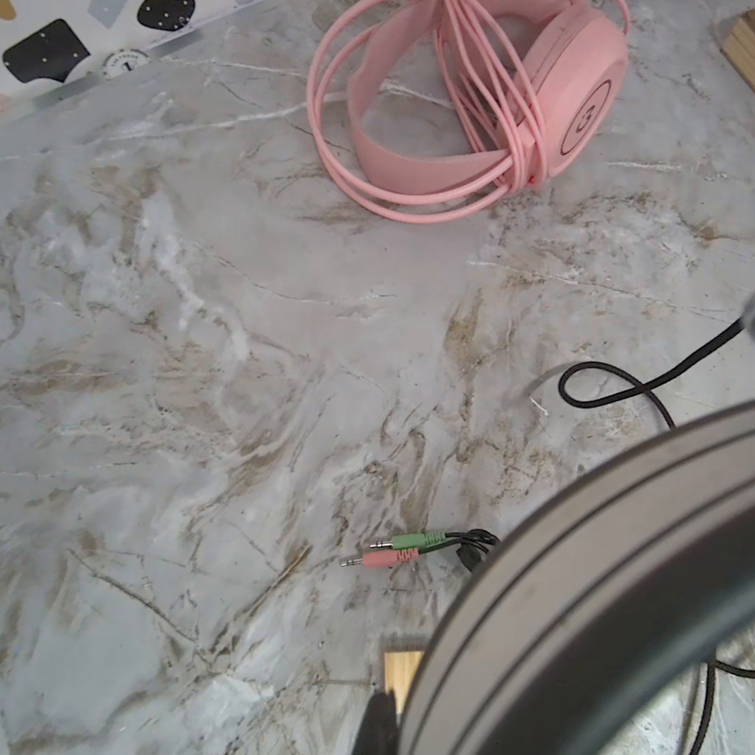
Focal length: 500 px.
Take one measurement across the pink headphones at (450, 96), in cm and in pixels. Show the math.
Real size ≈ 23.2 cm
Edge pixels: (308, 96), (614, 96)
Size in the image = 614 − 308 = 306 px
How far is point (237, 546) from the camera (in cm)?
30.9
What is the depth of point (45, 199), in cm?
35.8
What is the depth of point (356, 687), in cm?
29.5
